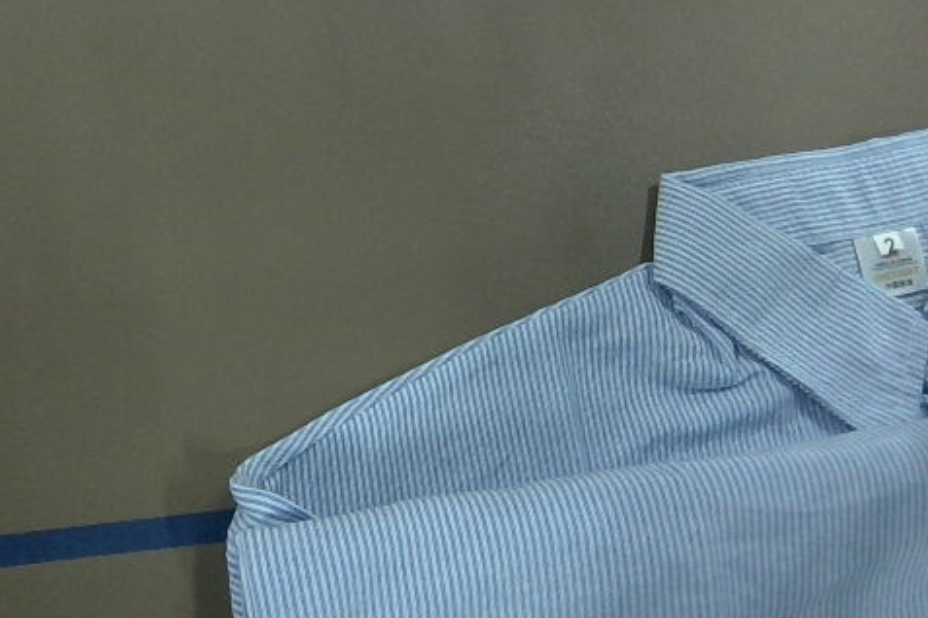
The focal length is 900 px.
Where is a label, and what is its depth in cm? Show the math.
Pixel: (890, 255)
Opposite edges: (883, 231), (899, 294)
Span in pixels = sqrt((899 - 883)^2 + (294 - 231)^2) = 65 px
Actual span ≈ 2.4 cm
Depth = focal length * actual span / span in pixels = 900 * 2.4 / 65 = 33.2 cm
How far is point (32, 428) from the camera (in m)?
0.29
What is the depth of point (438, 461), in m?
0.30
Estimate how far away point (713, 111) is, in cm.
35.0
